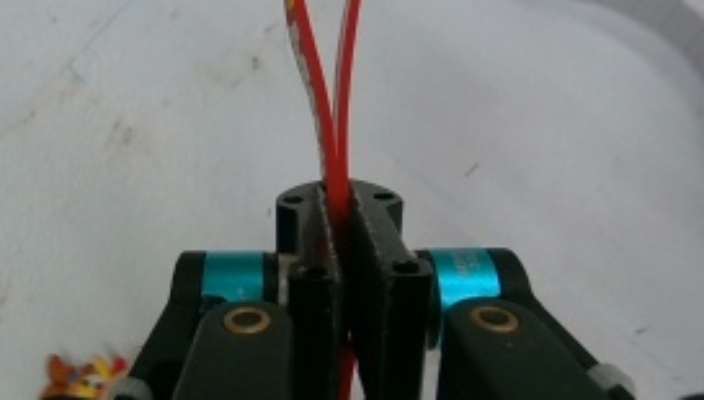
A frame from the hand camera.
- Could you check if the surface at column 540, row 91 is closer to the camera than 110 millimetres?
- No.
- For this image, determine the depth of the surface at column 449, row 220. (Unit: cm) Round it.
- 18 centimetres.
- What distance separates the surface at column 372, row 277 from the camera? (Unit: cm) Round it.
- 8 centimetres.
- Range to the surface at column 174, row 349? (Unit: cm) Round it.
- 7 centimetres.
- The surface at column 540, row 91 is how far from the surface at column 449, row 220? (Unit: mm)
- 52 millimetres.
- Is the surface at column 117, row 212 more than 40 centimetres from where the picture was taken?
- No.
